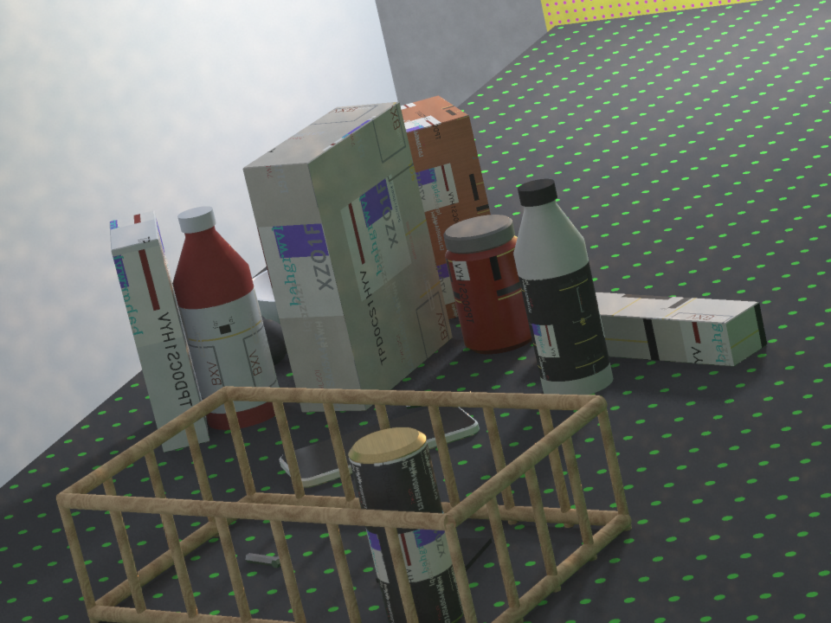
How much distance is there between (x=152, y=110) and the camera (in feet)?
10.40

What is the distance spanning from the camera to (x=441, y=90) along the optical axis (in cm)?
541.7

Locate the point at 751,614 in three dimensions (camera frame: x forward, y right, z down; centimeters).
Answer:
(185.0, 21.7, 19.6)

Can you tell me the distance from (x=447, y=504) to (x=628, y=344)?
1.026 feet

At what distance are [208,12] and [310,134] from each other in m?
0.93

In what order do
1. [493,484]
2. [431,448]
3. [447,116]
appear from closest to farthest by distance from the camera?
[493,484], [431,448], [447,116]

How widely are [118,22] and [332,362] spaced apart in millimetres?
854

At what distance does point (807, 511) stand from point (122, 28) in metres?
1.35

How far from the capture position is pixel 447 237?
7.981ft

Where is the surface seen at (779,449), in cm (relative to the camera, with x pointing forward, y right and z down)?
(210.7, 26.7, 10.1)

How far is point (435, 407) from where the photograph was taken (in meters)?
2.08

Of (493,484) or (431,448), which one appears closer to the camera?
(493,484)

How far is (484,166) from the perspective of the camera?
303.8 centimetres

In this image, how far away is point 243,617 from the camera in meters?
1.99

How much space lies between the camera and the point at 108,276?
10.035ft

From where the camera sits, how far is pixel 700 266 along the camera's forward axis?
2.56 m

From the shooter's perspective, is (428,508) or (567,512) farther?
(567,512)
